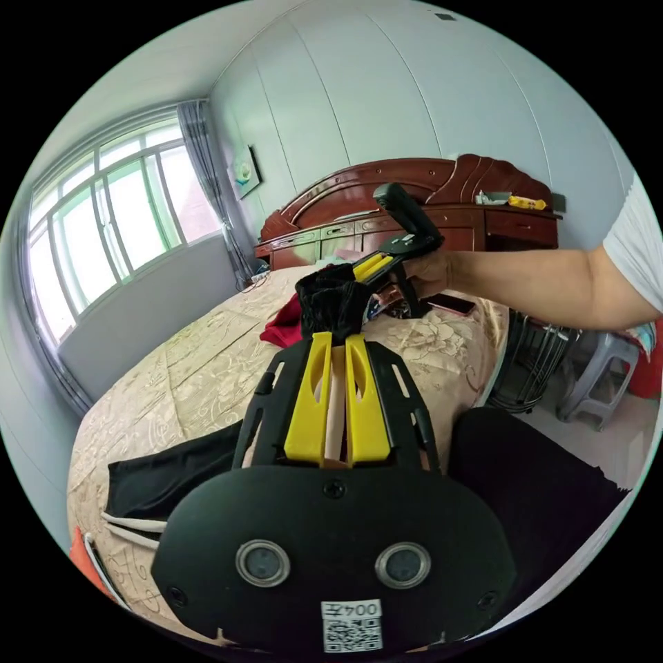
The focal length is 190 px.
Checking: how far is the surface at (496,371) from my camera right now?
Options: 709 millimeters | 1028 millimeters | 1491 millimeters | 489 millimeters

489 millimeters

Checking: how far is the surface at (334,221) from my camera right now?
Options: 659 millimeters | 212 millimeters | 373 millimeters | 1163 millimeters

1163 millimeters

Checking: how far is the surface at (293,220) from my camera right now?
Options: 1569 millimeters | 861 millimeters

1569 millimeters

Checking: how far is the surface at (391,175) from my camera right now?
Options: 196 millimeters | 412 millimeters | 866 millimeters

866 millimeters

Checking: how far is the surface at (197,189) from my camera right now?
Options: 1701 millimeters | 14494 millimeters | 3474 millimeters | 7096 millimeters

1701 millimeters

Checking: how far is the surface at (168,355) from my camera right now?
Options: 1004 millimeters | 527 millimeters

1004 millimeters

